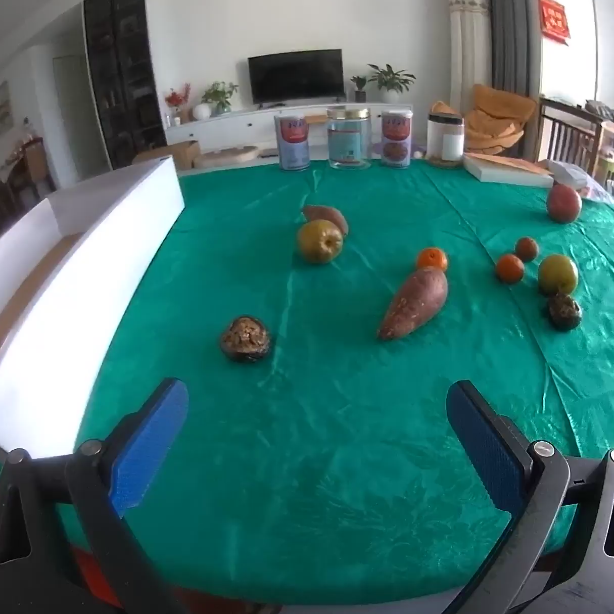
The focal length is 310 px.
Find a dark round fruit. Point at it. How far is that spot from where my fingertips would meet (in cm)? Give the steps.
Where the fingertips would meet: pixel (315, 373), depth: about 13.1 cm
Dark round fruit: pixel (244, 341), depth: about 22.9 cm
Ahead = object depth - fingertip depth = 22.9 - 13.1 = 9.8 cm
Right of the fingertips: about -5.3 cm
Down from the fingertips: about 0.3 cm
Straight-line distance = sqrt(ahead^2 + right^2 + down^2) = sqrt(9.8^2 + (-5.3)^2 + 0.3^2) = 11.1 cm
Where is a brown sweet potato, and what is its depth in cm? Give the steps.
Pixel: (421, 295)
Opposite edges: (397, 291), (427, 321)
Apparent size = sqrt((427 - 397)^2 + (321 - 291)^2) = 42 px
Real size: about 3.4 cm
Depth = focal length * real size / apparent size = 310 * 3.4 / 42 = 25.1 cm
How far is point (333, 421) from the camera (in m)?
0.20
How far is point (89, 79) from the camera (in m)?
2.00
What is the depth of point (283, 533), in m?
0.14
